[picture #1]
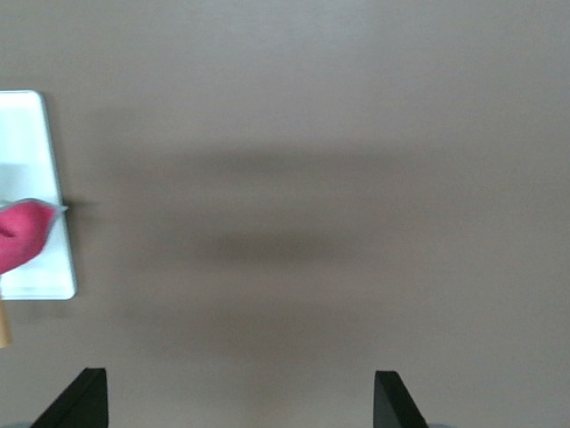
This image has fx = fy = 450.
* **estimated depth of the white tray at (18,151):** 47.7 centimetres.
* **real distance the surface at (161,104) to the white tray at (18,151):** 16.6 centimetres.
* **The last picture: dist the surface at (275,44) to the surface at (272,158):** 11.5 centimetres.
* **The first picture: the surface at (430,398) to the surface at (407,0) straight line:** 47.3 centimetres.
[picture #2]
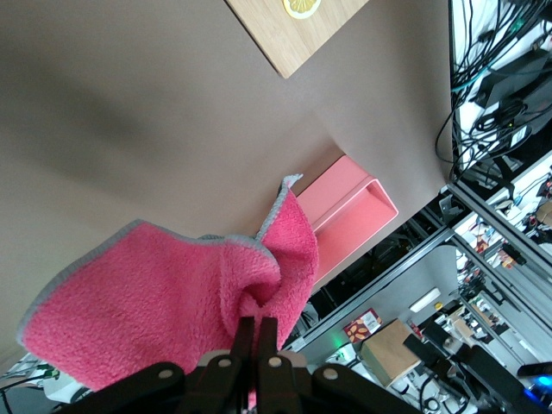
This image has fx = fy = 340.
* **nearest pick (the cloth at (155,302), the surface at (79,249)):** The cloth at (155,302).
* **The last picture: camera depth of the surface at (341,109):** 68.3 centimetres.
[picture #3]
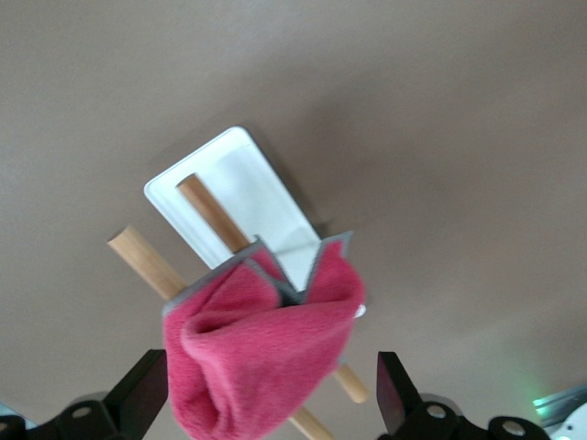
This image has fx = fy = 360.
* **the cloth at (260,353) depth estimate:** 19.5 centimetres.
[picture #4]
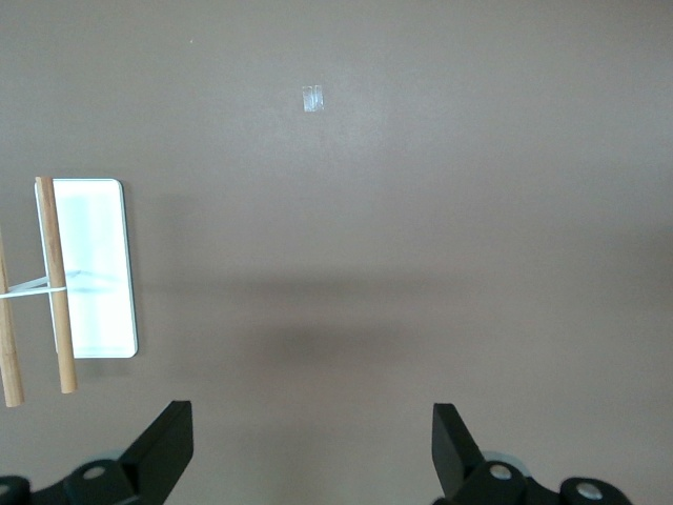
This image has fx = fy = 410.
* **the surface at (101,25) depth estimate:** 49.3 centimetres.
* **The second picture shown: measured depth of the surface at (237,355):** 12.5 centimetres.
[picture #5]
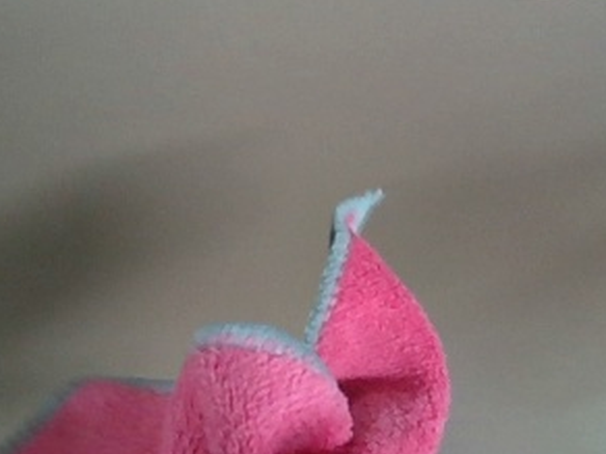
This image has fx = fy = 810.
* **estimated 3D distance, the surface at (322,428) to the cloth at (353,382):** 2.2 centimetres.
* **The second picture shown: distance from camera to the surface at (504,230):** 120.9 centimetres.
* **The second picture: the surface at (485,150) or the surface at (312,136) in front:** The surface at (312,136).
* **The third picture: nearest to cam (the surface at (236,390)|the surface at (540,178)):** The surface at (236,390).
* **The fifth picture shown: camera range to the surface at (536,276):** 64.3 centimetres.
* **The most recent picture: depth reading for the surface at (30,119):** 40.9 centimetres.
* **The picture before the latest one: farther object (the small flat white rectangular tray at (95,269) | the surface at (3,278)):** The small flat white rectangular tray at (95,269).
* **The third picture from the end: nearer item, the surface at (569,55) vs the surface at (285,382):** The surface at (285,382).
